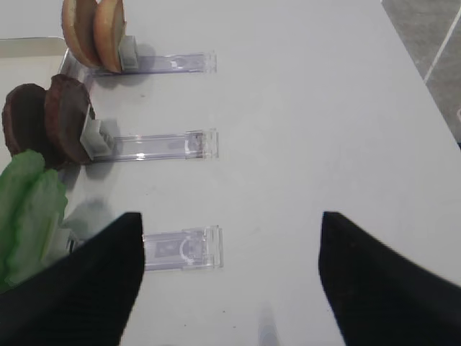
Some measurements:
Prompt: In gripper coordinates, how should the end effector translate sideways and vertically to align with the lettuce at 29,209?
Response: Left 14.3 cm; down 5.6 cm.

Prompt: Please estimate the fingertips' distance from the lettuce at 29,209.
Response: 19.4 cm.

